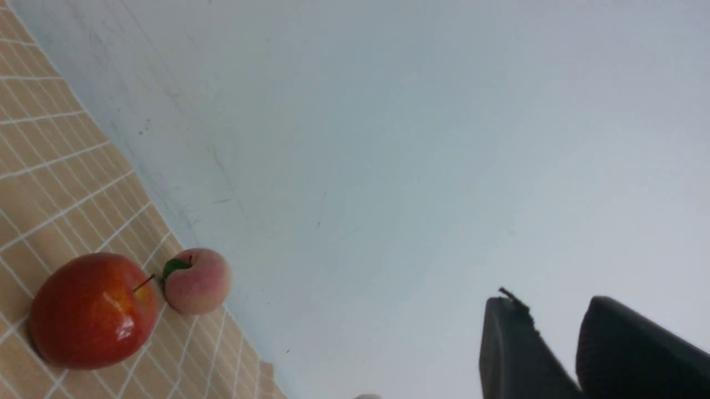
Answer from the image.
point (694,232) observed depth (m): 0.749
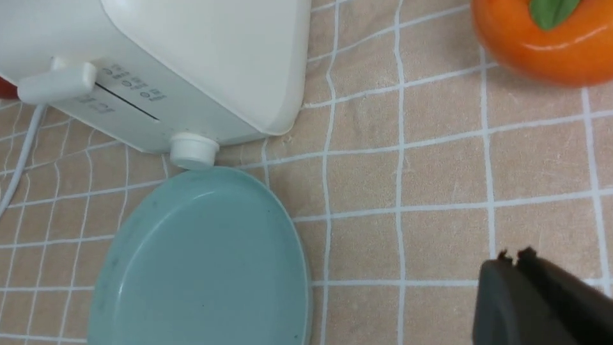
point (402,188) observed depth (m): 0.325
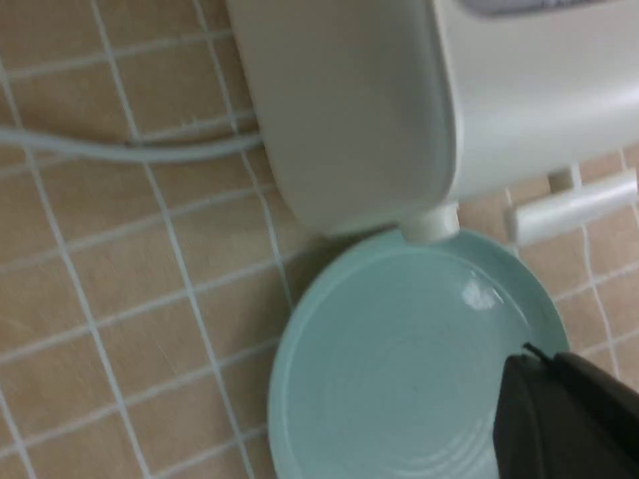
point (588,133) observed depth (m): 0.196
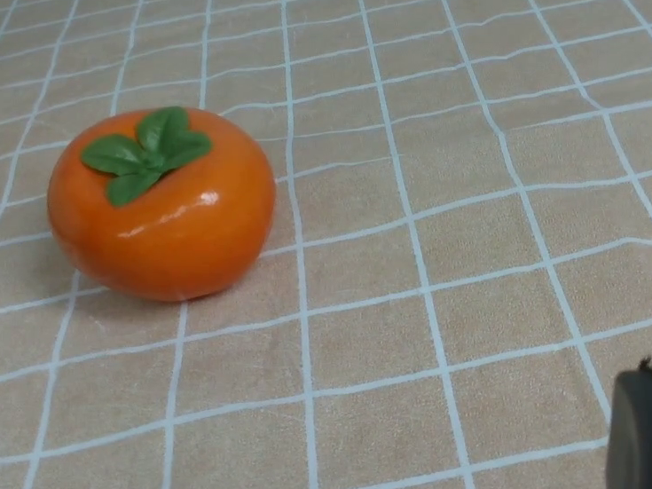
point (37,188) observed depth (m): 0.411
